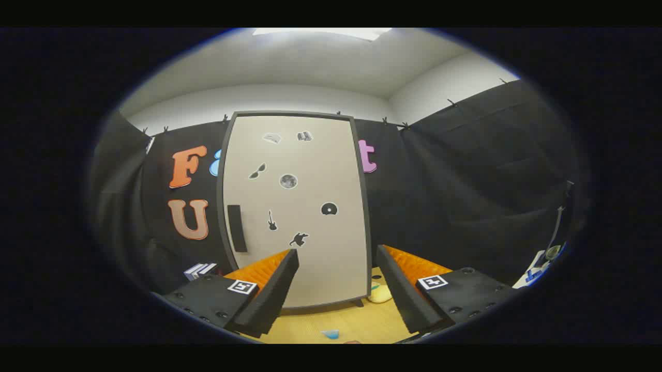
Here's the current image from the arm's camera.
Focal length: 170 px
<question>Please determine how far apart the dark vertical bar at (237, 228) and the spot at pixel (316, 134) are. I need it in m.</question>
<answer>About 0.358 meters, straight-line.</answer>
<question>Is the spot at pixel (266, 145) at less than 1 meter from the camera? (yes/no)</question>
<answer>yes</answer>
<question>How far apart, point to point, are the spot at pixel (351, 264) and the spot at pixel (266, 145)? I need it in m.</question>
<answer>Somewhere around 0.440 meters.</answer>
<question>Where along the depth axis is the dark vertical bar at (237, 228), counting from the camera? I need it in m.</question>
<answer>Roughly 0.340 meters from the viewpoint.</answer>
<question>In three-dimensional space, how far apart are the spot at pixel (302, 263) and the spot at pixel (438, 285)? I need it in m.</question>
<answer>About 0.386 meters.</answer>
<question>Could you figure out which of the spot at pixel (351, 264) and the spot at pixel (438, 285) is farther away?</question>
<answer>The spot at pixel (351, 264) is the more distant one.</answer>
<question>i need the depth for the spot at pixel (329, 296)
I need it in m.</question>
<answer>0.406 meters, roughly.</answer>
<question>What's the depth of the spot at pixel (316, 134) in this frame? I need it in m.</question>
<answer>It's 0.460 meters away.</answer>
